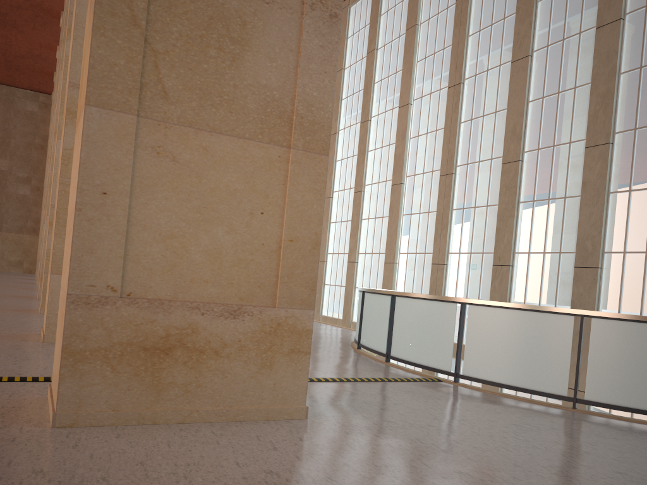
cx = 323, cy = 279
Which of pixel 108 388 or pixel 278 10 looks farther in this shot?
pixel 278 10

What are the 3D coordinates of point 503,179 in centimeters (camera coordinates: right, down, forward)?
(614, -340, 1910)

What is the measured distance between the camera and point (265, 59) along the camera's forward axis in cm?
704

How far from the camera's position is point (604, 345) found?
31.6 feet

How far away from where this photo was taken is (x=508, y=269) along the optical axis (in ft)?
60.9

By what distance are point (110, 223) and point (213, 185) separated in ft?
4.23

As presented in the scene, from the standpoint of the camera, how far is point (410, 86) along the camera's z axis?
2448 centimetres

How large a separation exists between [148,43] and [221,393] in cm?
420

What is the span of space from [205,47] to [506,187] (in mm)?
14432

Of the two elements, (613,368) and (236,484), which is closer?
(236,484)

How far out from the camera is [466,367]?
11.4m

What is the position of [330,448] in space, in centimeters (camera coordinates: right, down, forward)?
(7, 189, 622)

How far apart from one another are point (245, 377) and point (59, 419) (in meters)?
2.14

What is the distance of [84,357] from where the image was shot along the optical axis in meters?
6.18

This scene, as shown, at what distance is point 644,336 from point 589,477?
4.31 meters

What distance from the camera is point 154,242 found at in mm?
6501

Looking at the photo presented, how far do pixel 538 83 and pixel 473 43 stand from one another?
164 inches

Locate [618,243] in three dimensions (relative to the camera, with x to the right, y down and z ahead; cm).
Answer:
(807, -98, 1530)

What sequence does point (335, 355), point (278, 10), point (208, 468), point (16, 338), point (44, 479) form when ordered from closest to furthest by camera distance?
point (44, 479) < point (208, 468) < point (278, 10) < point (16, 338) < point (335, 355)

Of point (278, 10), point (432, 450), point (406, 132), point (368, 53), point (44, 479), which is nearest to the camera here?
point (44, 479)

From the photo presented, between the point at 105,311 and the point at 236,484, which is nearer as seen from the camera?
the point at 236,484

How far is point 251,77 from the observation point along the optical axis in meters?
6.96

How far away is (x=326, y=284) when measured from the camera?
30.1 m
